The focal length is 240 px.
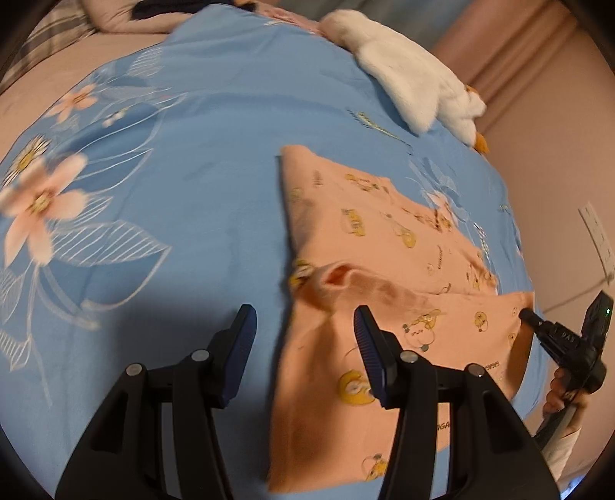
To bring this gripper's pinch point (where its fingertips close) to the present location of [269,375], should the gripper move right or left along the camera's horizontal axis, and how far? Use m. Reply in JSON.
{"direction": "left", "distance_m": 0.022}

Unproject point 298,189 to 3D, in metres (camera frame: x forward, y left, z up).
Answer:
(0.174, 0.007, 0.047)

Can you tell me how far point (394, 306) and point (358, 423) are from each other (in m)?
0.088

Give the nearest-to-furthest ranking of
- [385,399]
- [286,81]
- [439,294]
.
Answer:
1. [385,399]
2. [439,294]
3. [286,81]

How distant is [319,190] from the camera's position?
0.555ft

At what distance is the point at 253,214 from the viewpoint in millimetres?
174

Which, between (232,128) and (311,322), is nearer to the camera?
(311,322)

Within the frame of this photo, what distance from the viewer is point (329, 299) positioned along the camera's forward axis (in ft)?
0.454

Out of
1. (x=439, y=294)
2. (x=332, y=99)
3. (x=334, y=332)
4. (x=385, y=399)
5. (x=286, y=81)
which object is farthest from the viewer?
(x=332, y=99)

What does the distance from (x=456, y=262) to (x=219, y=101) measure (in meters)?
0.346

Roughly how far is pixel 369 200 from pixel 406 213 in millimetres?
78

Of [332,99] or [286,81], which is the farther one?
[332,99]

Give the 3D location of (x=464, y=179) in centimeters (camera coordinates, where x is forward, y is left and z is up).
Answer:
(47.9, -39.0, 18.1)

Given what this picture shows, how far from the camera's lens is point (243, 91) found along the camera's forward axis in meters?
0.230

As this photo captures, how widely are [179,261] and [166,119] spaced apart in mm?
152

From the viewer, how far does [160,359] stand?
0.099m

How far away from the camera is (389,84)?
1.324ft

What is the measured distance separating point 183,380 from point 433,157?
593 mm

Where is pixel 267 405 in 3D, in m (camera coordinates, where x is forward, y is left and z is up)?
(0.112, 0.023, -0.087)

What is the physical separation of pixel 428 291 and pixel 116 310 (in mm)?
244

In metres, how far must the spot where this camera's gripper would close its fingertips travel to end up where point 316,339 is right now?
0.021

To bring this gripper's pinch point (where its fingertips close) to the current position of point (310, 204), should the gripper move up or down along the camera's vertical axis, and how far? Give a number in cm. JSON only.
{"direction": "up", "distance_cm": 6.7}

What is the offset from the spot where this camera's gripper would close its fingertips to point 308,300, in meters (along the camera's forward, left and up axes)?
(0.012, 0.000, 0.005)

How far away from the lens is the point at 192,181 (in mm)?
162

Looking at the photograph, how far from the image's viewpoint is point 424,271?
21.4cm

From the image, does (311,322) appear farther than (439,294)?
No

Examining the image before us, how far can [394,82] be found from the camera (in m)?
0.401
